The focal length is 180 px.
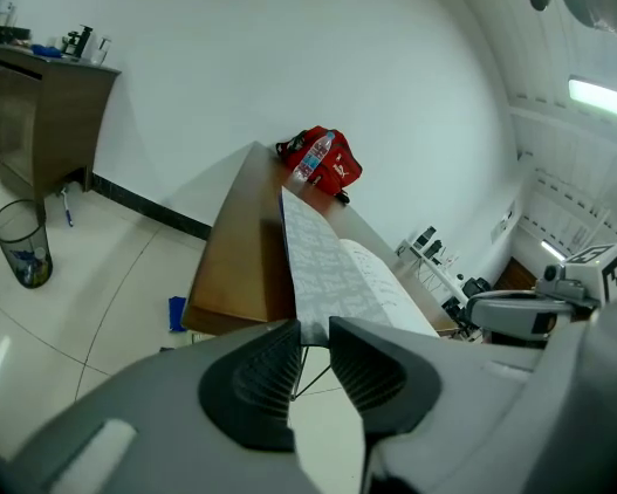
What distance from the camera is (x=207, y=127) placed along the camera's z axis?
69.8 cm

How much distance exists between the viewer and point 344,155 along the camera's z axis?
2.642 feet

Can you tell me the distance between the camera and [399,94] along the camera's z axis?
0.771 metres

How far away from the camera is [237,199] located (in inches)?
8.64

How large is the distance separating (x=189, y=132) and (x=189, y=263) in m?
0.707

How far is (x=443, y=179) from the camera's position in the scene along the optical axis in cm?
123.3

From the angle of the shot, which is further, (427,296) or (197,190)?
(197,190)

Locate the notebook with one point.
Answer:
(333, 270)

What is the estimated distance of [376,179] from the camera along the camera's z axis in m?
1.105

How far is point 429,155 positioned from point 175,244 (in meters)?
1.837

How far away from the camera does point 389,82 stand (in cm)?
72.1

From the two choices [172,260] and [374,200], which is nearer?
[172,260]

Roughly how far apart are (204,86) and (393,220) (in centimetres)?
154.4

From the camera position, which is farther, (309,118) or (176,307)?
(309,118)

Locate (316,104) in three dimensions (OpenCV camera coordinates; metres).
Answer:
(0.043, -0.734, 0.753)

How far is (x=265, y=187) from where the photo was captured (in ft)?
1.051

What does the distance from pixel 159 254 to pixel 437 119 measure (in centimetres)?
197.1

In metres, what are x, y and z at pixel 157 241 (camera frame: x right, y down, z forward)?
(-0.876, -0.019, 0.843)
